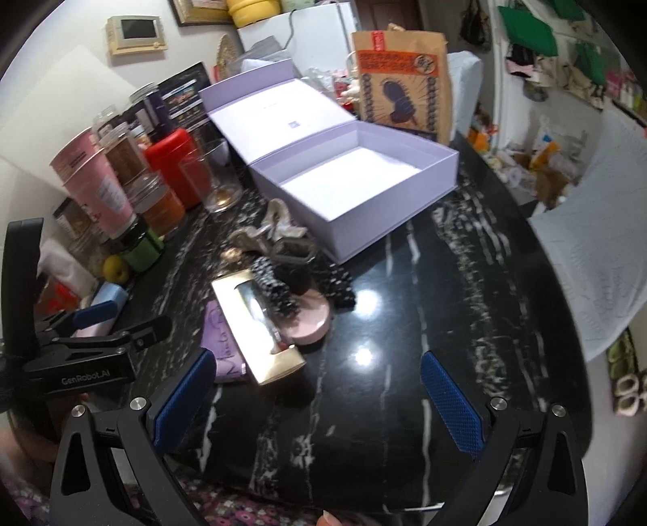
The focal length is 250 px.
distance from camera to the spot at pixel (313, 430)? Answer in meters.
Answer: Roughly 0.169 m from the viewpoint.
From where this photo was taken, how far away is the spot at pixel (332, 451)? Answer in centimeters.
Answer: Around 15.5 cm.
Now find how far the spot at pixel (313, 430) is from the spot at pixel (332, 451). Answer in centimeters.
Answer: Estimated: 2.3 cm.
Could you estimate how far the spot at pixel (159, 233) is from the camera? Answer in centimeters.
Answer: About 37.3 cm.
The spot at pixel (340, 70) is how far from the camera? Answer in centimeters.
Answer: I'd estimate 77.7 cm.
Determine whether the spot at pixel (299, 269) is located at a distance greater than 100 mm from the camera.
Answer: yes
